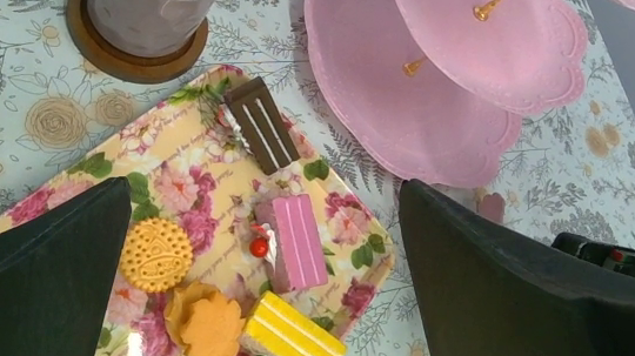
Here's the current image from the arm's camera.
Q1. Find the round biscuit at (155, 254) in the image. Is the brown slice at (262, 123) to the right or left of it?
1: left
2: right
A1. 2

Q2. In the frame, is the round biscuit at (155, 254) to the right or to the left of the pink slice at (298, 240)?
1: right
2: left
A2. 2

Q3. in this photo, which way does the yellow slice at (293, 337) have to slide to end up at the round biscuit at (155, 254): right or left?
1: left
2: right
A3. 1

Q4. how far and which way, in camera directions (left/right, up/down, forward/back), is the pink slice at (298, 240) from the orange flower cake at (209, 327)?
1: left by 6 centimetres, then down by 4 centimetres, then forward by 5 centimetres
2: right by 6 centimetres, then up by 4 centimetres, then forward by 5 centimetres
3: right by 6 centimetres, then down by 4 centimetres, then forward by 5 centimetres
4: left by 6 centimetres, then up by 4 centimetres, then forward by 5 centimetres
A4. 2

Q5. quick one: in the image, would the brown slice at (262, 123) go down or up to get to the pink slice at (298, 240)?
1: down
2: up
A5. 1

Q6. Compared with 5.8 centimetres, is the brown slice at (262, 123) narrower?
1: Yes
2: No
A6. 1

